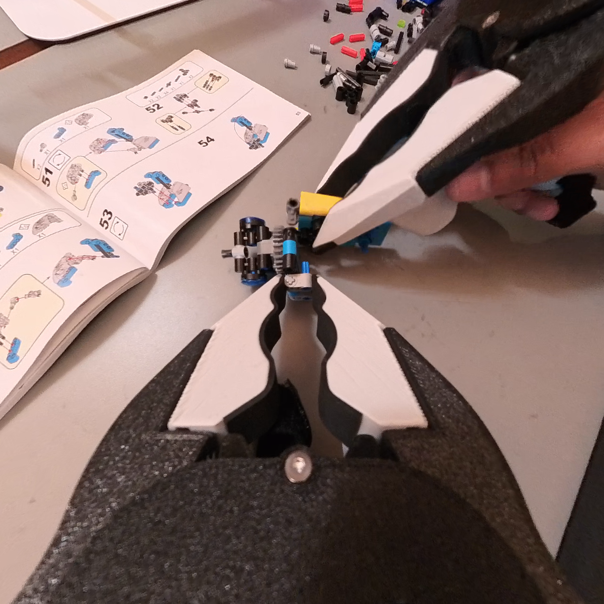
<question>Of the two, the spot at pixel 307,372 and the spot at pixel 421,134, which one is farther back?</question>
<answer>the spot at pixel 307,372</answer>
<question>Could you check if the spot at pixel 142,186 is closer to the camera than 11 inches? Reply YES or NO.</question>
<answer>YES</answer>
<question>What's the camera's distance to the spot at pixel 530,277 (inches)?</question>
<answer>7.3 inches</answer>
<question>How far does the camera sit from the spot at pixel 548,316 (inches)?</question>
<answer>6.9 inches</answer>
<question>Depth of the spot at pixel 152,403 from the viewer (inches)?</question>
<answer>2.7 inches</answer>
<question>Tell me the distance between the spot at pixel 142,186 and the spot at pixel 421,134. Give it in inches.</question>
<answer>6.6 inches</answer>
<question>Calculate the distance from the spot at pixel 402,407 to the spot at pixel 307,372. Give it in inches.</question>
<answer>3.5 inches</answer>
